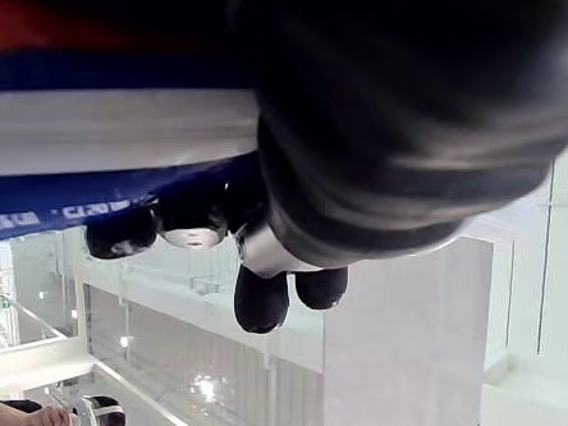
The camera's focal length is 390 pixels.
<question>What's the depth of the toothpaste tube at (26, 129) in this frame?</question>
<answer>54 mm</answer>
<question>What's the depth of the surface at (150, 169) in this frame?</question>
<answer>67 mm</answer>
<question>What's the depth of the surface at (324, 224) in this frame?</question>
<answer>72 mm</answer>
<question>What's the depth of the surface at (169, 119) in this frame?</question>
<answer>62 mm</answer>
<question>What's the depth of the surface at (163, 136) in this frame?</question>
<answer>64 mm</answer>
